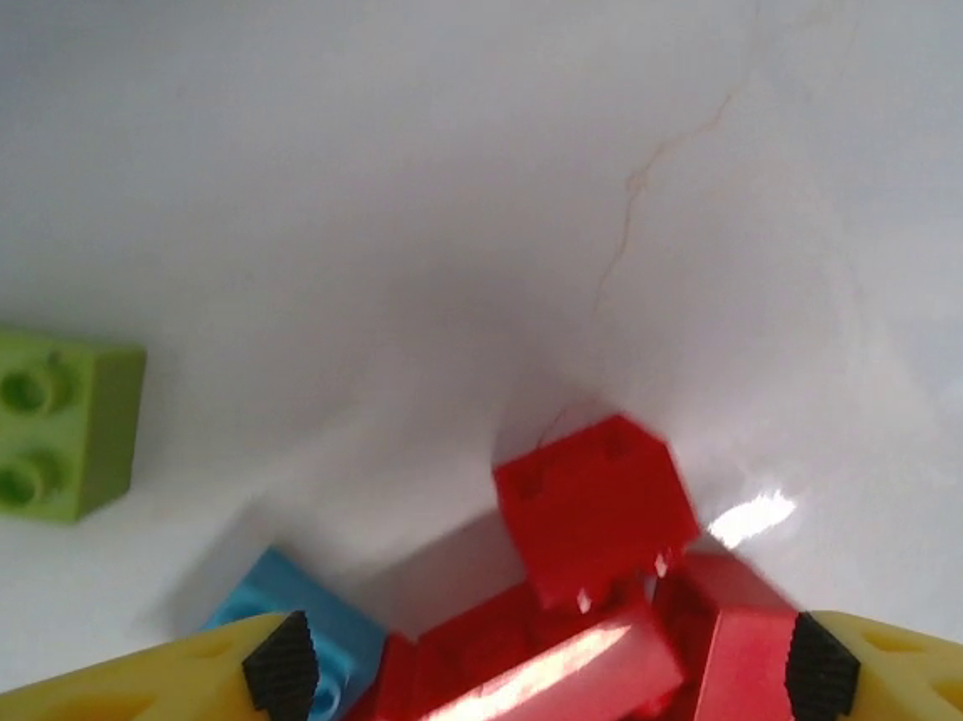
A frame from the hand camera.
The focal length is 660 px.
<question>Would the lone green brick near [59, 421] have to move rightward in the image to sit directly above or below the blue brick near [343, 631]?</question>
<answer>Yes</answer>
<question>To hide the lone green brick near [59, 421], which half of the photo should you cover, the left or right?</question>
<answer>Left</answer>
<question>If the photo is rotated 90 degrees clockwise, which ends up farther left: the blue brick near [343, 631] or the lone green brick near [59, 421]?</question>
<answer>The blue brick</answer>
